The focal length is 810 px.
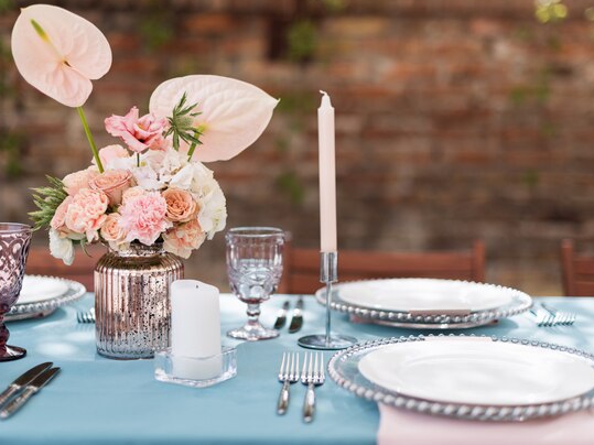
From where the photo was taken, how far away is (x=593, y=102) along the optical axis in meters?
3.37

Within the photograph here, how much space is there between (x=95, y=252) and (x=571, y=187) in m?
2.11

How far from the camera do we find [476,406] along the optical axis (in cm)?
84

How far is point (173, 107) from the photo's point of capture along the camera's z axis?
4.06 ft

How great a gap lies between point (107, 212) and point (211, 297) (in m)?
0.21

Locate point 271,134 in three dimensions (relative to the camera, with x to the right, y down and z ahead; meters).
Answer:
(-0.10, -0.36, 3.34)

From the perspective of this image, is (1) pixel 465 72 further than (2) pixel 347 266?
Yes

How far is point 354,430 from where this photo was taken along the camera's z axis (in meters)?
0.86

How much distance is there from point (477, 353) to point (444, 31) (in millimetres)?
2468

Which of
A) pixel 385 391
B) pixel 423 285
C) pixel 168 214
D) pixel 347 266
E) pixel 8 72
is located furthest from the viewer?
pixel 8 72

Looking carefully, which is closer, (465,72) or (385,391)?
(385,391)

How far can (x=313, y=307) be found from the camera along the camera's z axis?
1.55m

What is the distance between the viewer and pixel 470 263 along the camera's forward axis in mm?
1977

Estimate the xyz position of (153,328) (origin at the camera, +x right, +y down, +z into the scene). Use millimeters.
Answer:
(-205, 152, 1156)

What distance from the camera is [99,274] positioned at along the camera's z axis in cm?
116

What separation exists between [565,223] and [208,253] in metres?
1.50

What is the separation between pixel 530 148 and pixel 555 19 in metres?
0.53

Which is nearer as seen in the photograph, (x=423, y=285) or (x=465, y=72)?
(x=423, y=285)

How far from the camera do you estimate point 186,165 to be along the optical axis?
1.15 meters

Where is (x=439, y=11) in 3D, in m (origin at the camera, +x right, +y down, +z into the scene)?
(0.58, -0.86, 3.32)

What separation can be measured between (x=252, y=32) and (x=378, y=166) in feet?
2.48

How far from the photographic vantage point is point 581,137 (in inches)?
133

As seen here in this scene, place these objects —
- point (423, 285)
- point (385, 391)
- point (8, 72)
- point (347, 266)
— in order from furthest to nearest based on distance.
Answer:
point (8, 72), point (347, 266), point (423, 285), point (385, 391)
